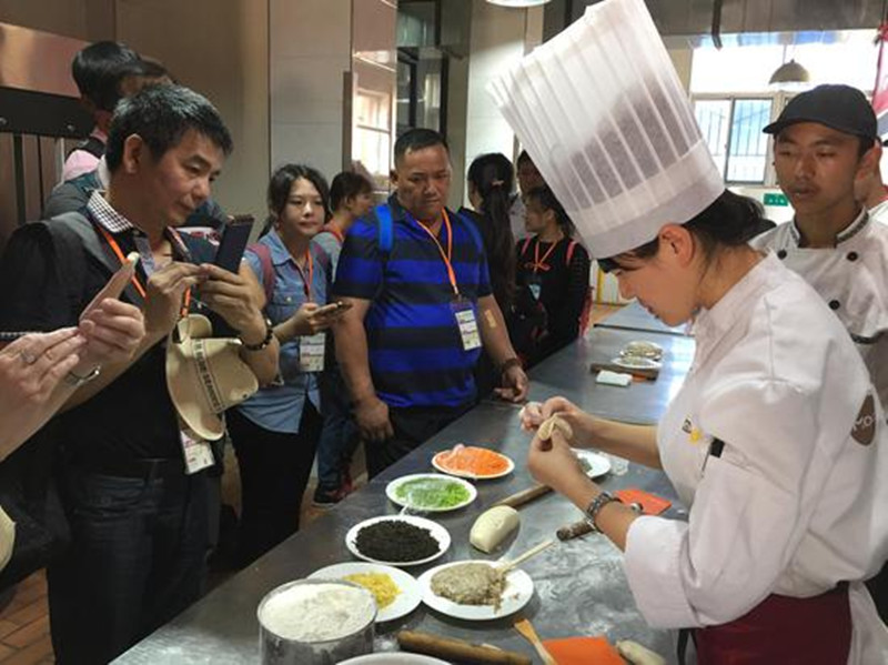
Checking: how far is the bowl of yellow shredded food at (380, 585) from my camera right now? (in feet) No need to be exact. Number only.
6
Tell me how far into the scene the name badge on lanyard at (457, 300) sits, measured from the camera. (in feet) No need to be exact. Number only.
9
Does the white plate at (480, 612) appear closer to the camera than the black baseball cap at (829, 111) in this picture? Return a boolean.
true
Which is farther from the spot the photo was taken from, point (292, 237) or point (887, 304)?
point (292, 237)
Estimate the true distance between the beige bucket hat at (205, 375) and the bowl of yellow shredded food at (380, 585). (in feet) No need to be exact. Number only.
2
